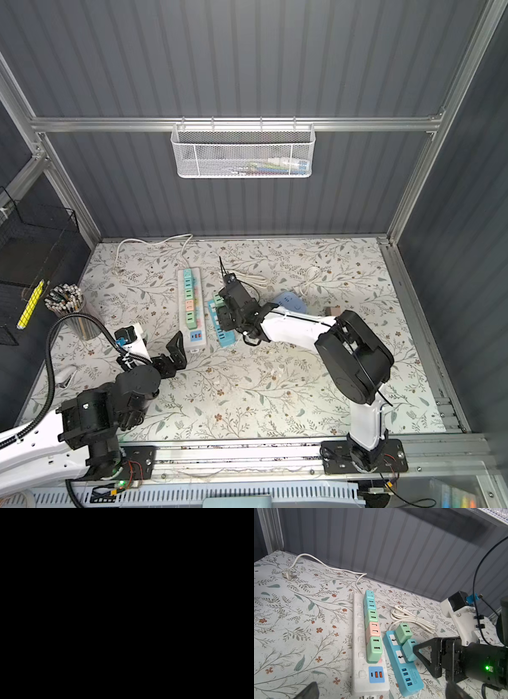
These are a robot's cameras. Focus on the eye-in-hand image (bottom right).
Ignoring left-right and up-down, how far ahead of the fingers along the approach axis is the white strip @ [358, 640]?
roughly 8.0 inches
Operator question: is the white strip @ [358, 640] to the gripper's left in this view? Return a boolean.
true
